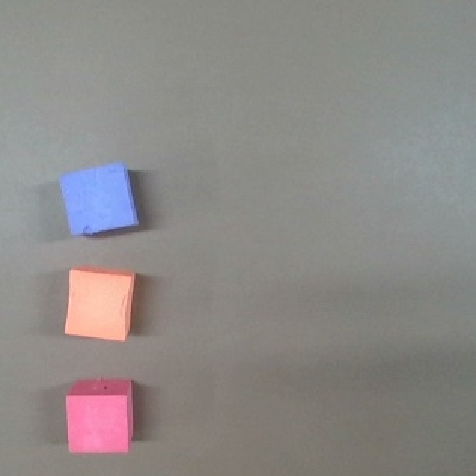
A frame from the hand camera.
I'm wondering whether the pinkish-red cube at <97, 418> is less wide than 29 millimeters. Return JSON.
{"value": false}
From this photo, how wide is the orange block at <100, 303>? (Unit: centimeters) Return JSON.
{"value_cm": 6.1}
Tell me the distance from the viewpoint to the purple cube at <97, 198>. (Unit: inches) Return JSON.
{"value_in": 21.5}
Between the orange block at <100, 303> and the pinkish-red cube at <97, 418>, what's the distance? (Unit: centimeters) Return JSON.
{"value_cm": 11.3}
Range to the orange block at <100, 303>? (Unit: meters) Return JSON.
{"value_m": 0.561}
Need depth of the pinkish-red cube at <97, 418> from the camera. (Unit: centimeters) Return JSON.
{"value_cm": 57.4}
